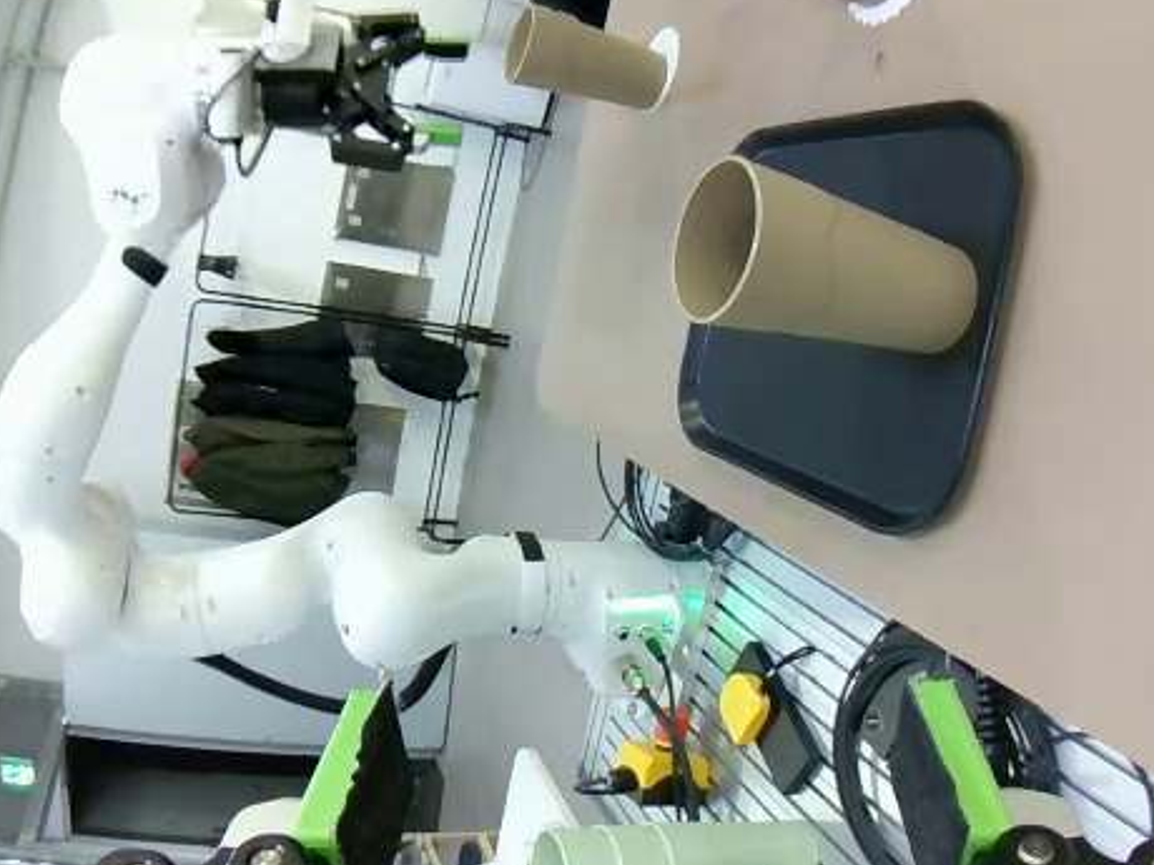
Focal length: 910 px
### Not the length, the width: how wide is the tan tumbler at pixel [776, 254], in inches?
It's about 2.9 inches across.

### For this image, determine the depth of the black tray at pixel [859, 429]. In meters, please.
Looks like 0.573 meters.

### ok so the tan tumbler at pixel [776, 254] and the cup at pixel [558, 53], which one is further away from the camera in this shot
The cup is further away.

